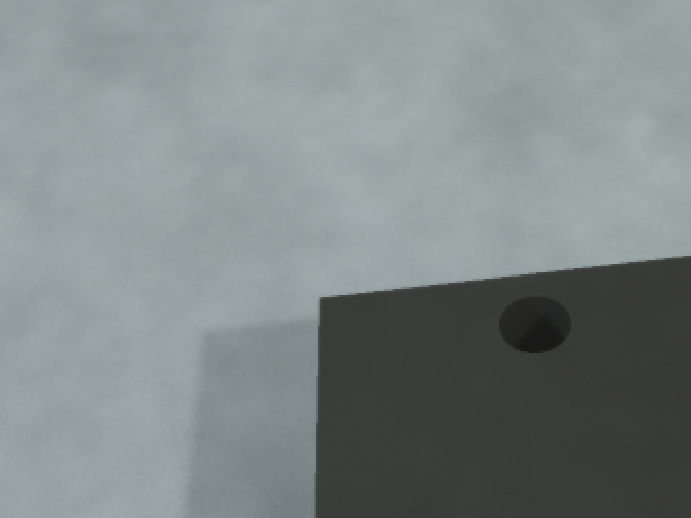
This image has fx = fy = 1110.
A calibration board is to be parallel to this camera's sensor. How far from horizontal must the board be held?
44 deg
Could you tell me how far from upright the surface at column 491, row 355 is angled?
90 deg
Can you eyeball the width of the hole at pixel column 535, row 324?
0.013 meters
